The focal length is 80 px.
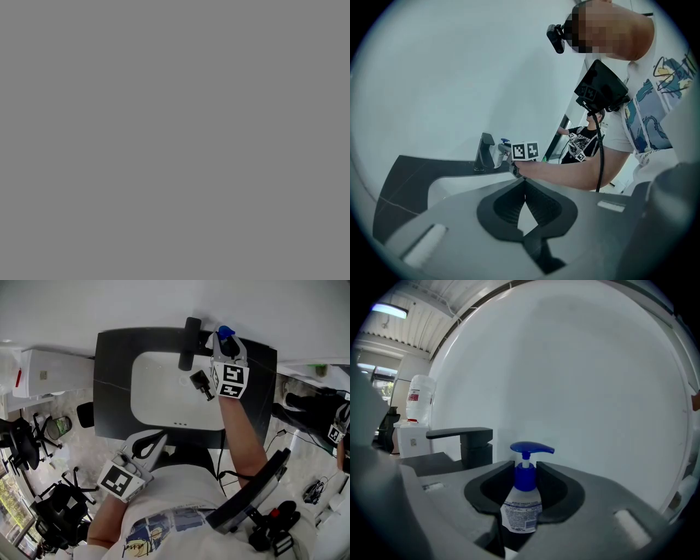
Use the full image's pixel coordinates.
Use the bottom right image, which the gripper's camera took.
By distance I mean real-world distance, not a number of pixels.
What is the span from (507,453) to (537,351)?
0.25 metres

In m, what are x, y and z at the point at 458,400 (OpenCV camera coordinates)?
(-0.276, -0.088, 0.281)

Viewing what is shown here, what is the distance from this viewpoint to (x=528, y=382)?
0.557 ft

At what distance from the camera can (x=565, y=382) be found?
5.55 inches

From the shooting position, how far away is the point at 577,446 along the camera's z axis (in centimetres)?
13.0

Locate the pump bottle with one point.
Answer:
[522, 510]

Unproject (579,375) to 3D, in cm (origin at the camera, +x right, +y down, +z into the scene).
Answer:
(10.5, -8.8, 13.0)

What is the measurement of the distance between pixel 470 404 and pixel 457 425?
115 mm

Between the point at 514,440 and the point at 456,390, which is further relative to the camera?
the point at 456,390

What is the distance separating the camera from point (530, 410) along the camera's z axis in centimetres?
16.6

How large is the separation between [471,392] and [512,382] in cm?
16.4

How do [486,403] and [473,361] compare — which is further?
[473,361]

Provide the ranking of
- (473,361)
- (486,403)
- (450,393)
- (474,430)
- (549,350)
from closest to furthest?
(474,430)
(549,350)
(486,403)
(473,361)
(450,393)

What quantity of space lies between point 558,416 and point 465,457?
17.3 centimetres

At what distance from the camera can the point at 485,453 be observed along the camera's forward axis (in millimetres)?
127

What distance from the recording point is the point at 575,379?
13.4 centimetres

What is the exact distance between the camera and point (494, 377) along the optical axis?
20.9 centimetres

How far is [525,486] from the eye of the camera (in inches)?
3.79
